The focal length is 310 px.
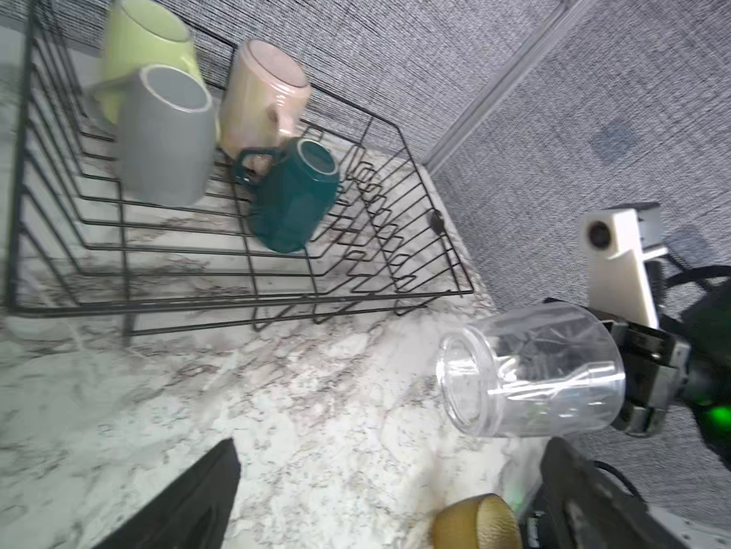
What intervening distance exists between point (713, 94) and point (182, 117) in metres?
0.778

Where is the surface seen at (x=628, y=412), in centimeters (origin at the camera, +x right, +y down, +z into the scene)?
(16.7, 8.2, 18.3)

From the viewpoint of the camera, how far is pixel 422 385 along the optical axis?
449 millimetres

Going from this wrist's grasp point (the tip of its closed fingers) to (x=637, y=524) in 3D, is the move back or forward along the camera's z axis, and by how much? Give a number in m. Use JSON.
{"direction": "back", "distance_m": 0.040}

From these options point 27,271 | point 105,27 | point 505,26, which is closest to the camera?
point 27,271

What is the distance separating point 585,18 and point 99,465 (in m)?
0.967

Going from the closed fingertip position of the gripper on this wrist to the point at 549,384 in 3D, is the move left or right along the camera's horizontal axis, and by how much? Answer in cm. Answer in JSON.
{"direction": "right", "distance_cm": 8.3}

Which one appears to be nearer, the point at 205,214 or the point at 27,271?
the point at 27,271

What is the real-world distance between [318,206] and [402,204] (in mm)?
350

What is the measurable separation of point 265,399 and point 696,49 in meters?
0.837

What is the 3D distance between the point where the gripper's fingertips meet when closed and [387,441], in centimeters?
31.1

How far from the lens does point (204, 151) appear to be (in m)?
0.307

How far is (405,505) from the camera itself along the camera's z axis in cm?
34.5

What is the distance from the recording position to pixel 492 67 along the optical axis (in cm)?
70.4

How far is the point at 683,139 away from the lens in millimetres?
506

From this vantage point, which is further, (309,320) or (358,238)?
(358,238)

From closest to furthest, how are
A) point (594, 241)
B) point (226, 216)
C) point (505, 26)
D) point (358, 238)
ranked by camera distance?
point (594, 241) < point (226, 216) < point (358, 238) < point (505, 26)

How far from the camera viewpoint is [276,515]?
0.274m

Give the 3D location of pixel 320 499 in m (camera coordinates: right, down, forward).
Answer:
(-0.043, 0.206, 0.299)

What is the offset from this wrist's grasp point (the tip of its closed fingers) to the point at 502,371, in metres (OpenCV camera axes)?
(0.059, -0.009, 0.045)

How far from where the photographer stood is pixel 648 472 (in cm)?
55.8

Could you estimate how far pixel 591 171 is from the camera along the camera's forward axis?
1.995ft

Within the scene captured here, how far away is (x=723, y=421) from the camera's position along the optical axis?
0.691 feet

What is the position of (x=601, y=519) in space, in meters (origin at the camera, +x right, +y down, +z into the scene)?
(0.049, 0.047, 0.059)

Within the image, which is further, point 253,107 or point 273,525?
point 253,107

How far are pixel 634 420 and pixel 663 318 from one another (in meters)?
0.070

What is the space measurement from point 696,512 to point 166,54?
1.007 meters
